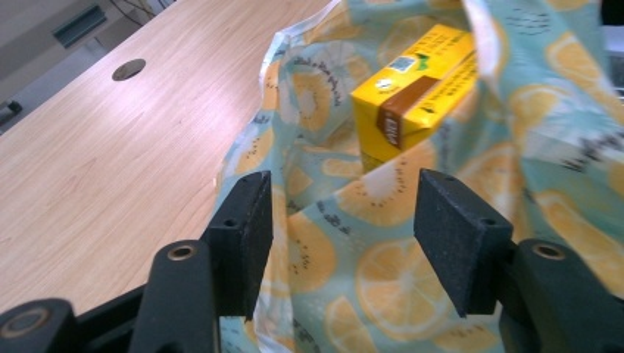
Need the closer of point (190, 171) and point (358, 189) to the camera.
Point (358, 189).

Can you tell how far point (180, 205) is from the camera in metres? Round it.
Roughly 0.27 m.

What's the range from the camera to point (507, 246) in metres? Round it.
Roughly 0.07 m.

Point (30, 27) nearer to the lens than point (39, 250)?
No.

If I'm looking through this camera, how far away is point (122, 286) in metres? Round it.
Roughly 0.24 m.

